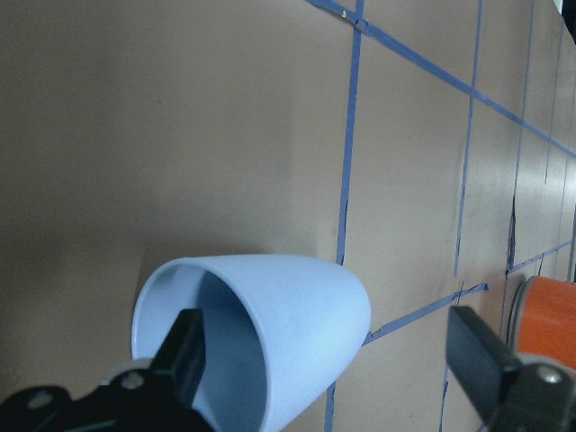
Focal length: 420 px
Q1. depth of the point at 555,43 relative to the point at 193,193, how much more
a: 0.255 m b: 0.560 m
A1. b: 0.560 m

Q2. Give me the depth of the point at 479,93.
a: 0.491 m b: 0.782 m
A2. a: 0.491 m

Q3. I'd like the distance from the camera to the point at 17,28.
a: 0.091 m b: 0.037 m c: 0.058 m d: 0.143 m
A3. d: 0.143 m

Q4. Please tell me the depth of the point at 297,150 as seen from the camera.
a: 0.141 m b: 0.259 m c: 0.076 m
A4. b: 0.259 m

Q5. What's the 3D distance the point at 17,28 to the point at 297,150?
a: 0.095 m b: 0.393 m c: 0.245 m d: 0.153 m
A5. d: 0.153 m

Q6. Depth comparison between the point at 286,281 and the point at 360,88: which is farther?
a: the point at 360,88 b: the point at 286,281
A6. a: the point at 360,88

